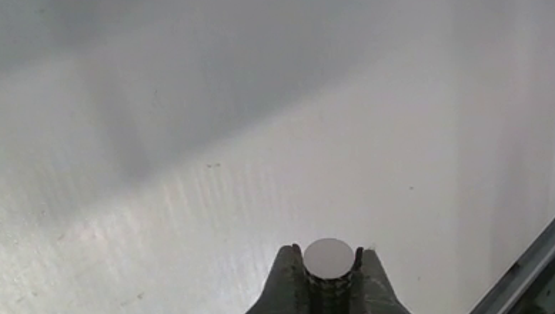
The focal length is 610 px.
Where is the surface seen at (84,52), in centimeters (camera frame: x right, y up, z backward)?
(-5.3, 2.9, -18.0)

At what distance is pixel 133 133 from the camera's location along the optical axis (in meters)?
0.197

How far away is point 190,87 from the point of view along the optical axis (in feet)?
0.683

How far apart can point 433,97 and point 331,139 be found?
0.080 meters

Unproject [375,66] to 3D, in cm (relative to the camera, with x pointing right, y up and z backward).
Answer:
(4.5, 4.1, -27.7)

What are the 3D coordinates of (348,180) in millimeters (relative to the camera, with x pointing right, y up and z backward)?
(34, -11, -284)

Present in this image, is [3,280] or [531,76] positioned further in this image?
[531,76]

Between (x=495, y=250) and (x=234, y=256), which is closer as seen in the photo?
(x=234, y=256)

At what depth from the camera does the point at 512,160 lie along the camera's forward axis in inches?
16.36

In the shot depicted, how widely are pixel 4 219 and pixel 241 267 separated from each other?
0.098 meters

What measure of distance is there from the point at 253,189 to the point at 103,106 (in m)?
0.073

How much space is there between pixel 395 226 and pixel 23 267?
0.197m

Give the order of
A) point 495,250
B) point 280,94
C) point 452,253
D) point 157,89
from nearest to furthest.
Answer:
point 157,89 → point 280,94 → point 452,253 → point 495,250

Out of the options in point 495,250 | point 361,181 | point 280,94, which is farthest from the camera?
point 495,250

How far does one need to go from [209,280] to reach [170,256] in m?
0.024

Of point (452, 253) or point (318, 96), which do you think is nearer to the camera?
point (318, 96)

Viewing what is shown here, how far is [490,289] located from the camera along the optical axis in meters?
0.445

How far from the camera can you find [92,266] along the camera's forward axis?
7.82 inches

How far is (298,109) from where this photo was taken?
24.8 cm

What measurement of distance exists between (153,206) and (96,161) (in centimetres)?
2.7

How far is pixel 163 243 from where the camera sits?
21.7cm

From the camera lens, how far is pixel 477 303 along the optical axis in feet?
1.433

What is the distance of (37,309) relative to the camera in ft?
0.621
